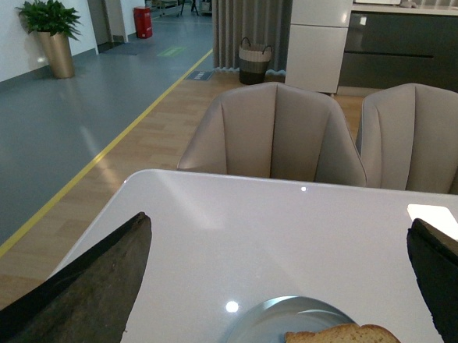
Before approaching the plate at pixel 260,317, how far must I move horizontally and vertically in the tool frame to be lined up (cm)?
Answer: 0.8 centimeters to the right / 33.6 centimeters down
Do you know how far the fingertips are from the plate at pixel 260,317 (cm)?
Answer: 38.5 centimeters
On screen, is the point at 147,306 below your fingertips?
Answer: yes
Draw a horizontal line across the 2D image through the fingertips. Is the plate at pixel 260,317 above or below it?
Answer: below
